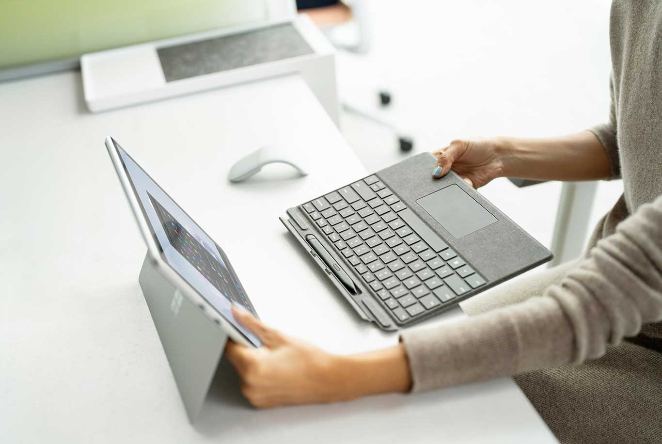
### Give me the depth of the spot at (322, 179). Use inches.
55.6 in

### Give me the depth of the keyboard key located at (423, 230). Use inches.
48.8 in

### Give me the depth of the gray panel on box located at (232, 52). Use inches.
70.8 in

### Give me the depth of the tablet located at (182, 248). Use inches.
43.7 in

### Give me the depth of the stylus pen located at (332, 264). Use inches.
47.9 in

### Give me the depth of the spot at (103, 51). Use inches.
74.8 in

